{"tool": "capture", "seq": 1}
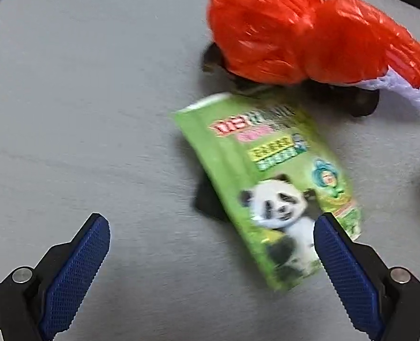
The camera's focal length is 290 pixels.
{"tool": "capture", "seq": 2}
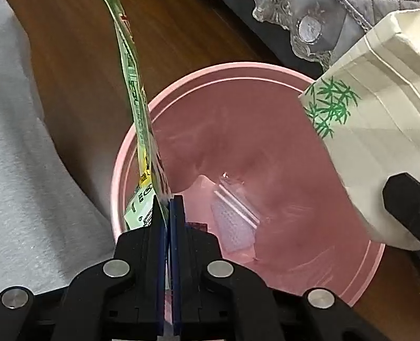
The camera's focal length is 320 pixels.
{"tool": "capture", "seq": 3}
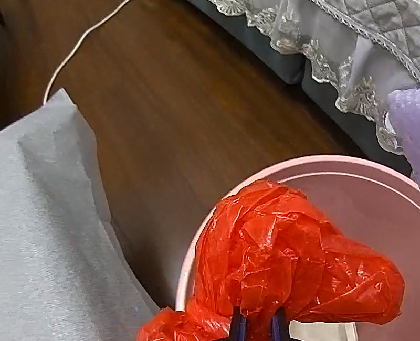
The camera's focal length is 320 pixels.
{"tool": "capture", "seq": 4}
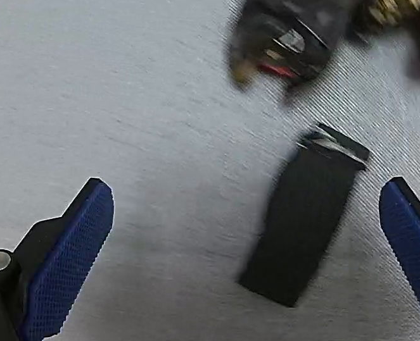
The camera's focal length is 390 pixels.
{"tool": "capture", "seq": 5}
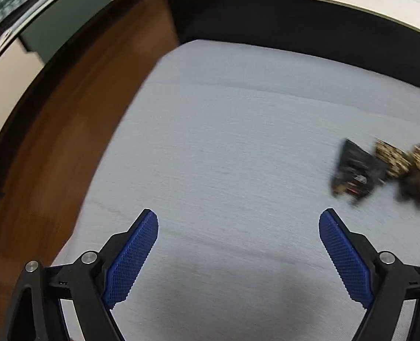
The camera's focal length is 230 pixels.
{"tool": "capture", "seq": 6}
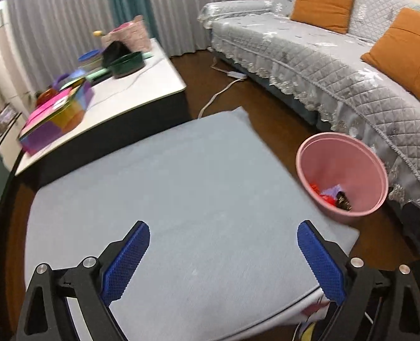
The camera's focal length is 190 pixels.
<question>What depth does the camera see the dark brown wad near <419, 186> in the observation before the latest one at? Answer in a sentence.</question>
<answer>From where the picture was taken, the dark brown wad near <419, 186> in the observation before the latest one is about 150 mm away.</answer>
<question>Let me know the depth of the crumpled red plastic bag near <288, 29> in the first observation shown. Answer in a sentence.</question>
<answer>The crumpled red plastic bag near <288, 29> in the first observation shown has a depth from the camera of 122 mm.</answer>
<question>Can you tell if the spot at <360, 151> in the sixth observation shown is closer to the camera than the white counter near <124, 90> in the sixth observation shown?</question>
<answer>Yes.</answer>
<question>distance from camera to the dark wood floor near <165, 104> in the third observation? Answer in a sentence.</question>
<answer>The dark wood floor near <165, 104> in the third observation is at a depth of 680 mm.</answer>
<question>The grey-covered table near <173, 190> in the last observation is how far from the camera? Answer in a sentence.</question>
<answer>The distance from the camera to the grey-covered table near <173, 190> in the last observation comes out to 367 mm.</answer>
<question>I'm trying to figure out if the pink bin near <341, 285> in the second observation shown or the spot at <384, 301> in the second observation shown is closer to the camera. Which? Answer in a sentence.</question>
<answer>Of the two, the pink bin near <341, 285> in the second observation shown and the spot at <384, 301> in the second observation shown, the one nearest the camera is the pink bin near <341, 285> in the second observation shown.</answer>
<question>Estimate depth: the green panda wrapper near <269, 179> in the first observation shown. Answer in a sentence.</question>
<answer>Relative to the camera, the green panda wrapper near <269, 179> in the first observation shown sits at a depth of 151 mm.</answer>
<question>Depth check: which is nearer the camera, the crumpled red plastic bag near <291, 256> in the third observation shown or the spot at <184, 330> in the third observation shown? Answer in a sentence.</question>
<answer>The nearer to the camera, of the crumpled red plastic bag near <291, 256> in the third observation shown and the spot at <184, 330> in the third observation shown, is the crumpled red plastic bag near <291, 256> in the third observation shown.</answer>
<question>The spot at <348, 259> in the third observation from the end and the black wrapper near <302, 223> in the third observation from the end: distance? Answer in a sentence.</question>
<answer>Measured point to point, the spot at <348, 259> in the third observation from the end and the black wrapper near <302, 223> in the third observation from the end are 42 mm apart.</answer>
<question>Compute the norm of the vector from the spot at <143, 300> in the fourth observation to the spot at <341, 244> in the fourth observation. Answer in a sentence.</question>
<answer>The distance separating the spot at <143, 300> in the fourth observation and the spot at <341, 244> in the fourth observation is roughly 86 mm.</answer>
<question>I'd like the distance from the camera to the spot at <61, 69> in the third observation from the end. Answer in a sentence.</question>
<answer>The camera sees the spot at <61, 69> in the third observation from the end at a depth of 173 mm.</answer>
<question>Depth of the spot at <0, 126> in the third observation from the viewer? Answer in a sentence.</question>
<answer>The range from the camera to the spot at <0, 126> in the third observation is 712 mm.</answer>
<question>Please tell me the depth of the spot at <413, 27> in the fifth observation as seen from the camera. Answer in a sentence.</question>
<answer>In camera coordinates, the spot at <413, 27> in the fifth observation has a depth of 154 mm.</answer>
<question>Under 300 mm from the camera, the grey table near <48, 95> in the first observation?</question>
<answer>Yes.</answer>
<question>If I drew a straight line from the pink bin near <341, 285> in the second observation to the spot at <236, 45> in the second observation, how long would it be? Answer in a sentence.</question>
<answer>From the pink bin near <341, 285> in the second observation to the spot at <236, 45> in the second observation it is 514 mm.</answer>
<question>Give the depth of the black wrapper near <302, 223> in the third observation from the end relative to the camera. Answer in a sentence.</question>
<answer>The black wrapper near <302, 223> in the third observation from the end has a depth from the camera of 126 mm.</answer>
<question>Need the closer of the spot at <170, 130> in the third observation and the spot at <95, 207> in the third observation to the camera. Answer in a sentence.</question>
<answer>Comparing the spot at <170, 130> in the third observation with the spot at <95, 207> in the third observation, the nearer to the camera is the spot at <95, 207> in the third observation.</answer>
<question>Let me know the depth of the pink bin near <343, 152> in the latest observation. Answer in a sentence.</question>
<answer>From the lens, the pink bin near <343, 152> in the latest observation is about 450 mm away.</answer>
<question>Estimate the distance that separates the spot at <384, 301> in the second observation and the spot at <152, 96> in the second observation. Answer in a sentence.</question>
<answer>distance from the spot at <384, 301> in the second observation to the spot at <152, 96> in the second observation is roughly 607 mm</answer>
